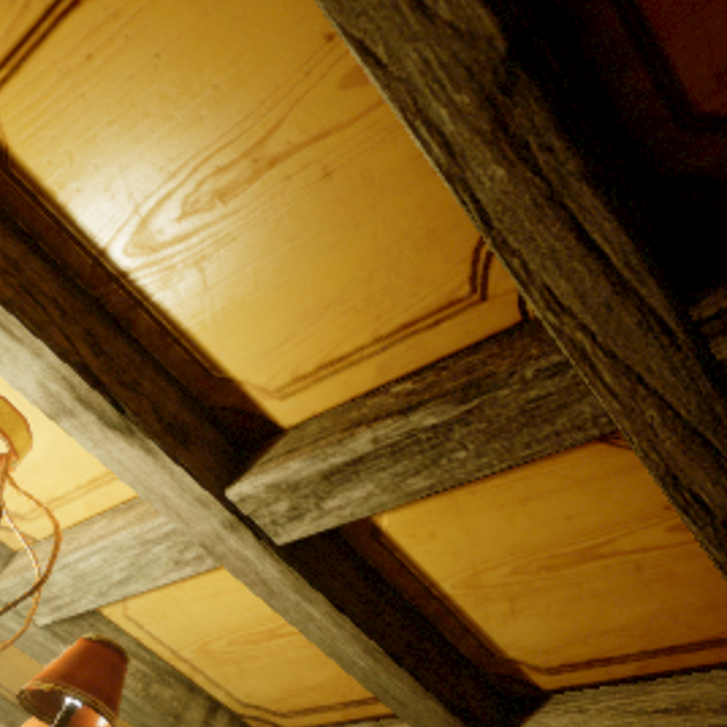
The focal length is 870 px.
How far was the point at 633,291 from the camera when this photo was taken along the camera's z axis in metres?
0.98

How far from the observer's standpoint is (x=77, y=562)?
1793mm

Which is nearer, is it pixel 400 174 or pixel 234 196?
pixel 400 174

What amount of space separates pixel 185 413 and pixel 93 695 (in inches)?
18.7

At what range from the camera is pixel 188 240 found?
4.32 feet

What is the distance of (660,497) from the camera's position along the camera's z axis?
1.33 metres

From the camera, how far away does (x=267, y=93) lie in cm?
113

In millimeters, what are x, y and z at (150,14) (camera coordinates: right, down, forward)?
(-243, -396, 1123)

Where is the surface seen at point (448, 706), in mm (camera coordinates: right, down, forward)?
(178, 716, 1709)

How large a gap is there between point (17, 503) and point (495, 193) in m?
1.40

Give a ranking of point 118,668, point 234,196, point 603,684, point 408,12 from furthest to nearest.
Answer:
point 603,684 → point 118,668 → point 234,196 → point 408,12

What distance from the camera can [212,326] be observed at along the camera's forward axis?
4.62ft

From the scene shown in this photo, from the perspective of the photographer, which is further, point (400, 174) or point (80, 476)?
point (80, 476)

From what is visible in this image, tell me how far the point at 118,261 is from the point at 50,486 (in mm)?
678

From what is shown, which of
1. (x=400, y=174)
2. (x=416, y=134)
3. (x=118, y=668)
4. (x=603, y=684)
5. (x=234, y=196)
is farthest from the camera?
(x=603, y=684)

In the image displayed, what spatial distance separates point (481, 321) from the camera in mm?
1235

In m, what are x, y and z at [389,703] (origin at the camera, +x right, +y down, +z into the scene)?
(0.06, 0.73, 1.77)

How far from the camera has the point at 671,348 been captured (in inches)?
39.9

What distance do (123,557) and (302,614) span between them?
1.24ft

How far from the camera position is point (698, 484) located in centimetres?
113

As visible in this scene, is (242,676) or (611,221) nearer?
(611,221)

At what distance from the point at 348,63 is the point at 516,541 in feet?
2.74

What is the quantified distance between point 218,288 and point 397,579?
2.26 feet
